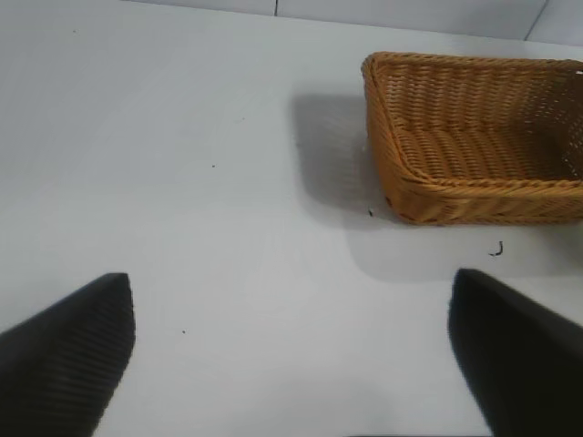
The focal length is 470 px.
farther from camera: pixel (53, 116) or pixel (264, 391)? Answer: pixel (53, 116)
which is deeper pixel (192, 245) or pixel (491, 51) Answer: pixel (491, 51)
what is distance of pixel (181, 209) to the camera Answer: 44.3 cm
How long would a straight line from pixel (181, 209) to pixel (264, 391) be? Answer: 18.4 cm
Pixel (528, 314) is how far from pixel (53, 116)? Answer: 51.7 cm
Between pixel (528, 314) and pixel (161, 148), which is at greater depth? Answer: pixel (161, 148)
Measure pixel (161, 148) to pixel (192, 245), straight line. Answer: 12.7 cm
